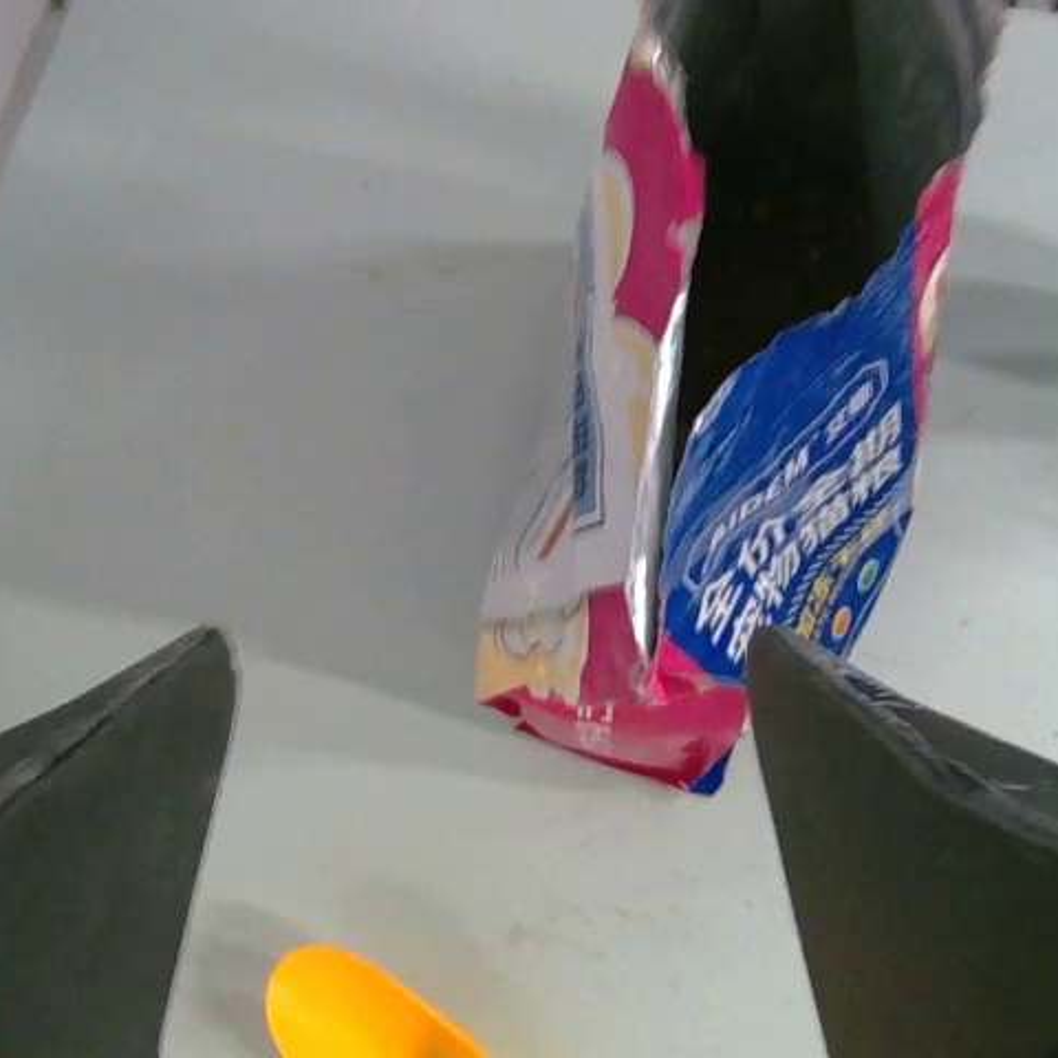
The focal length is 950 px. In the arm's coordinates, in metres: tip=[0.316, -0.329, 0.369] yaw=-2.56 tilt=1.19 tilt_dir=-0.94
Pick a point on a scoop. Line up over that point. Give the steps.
Scoop: pixel (344, 1012)
Going straight down, the gripper lands at: (568, 775)
Error right in the image: about -0.099 m
Error up in the image: about -0.105 m
Image right, in the arm's axes = (cos(yaw), sin(yaw)) = (cos(-2.56), sin(-2.56)) = (-0.836, -0.549)
Image up, in the arm's axes = (-sin(yaw), cos(yaw)) = (0.549, -0.836)
Move = error right * image right + error up * image up = -0.099 * (-0.836, -0.549) + (-0.105) * (0.549, -0.836) = (0.025, 0.142) m
Goal = tip + move = (0.316, -0.329) + (0.025, 0.142) = (0.341, -0.187) m
Length of the move = sqrt(0.025^2 + 0.142^2) = 0.144 m
Already lined up (within 0.02 m)? 0.144 >= 0.02, so no
